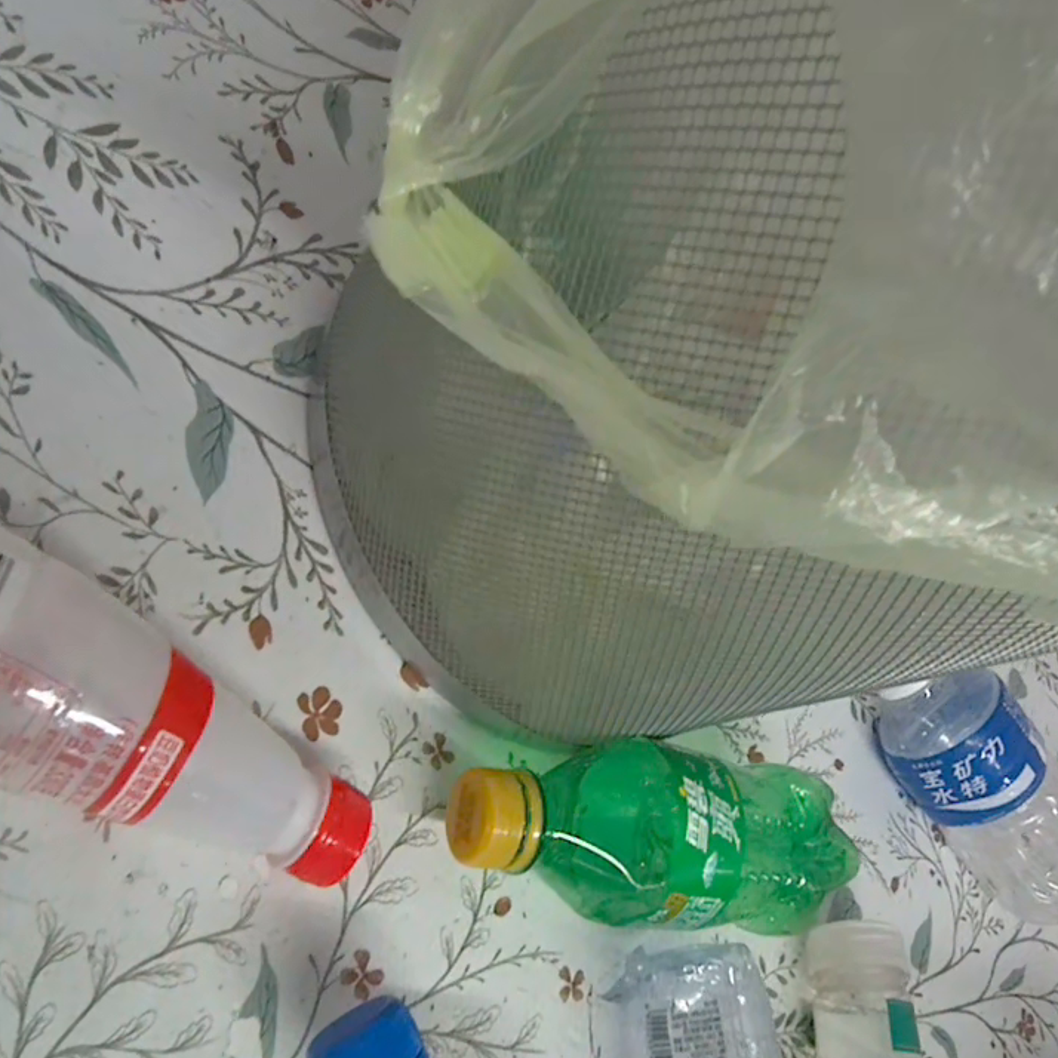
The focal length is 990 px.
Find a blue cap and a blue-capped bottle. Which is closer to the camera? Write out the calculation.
Blue cap: pixel (366, 1054), depth ~ 26.1 cm
Blue-capped bottle: pixel (959, 744), depth ~ 45.2 cm
Comparison: 26.1 < 45.2
Closer: blue cap
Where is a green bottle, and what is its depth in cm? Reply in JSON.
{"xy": [671, 837], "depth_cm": 32.6}
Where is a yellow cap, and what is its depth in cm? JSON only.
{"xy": [494, 800], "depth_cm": 30.7}
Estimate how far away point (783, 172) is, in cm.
15.8
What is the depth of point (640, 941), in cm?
37.8
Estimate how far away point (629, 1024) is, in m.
0.349
